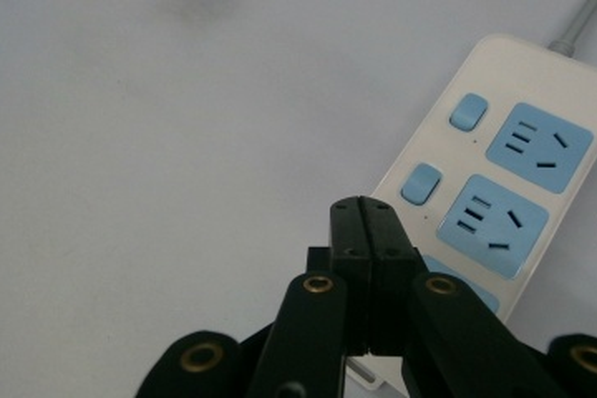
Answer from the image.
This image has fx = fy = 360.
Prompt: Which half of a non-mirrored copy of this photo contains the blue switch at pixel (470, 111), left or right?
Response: Right

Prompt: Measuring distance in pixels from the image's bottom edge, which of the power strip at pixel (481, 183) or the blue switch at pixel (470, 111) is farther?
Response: The blue switch

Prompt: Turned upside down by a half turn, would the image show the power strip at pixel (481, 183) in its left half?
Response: Yes

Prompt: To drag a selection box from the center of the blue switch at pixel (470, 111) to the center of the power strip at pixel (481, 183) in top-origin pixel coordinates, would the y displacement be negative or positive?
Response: Positive

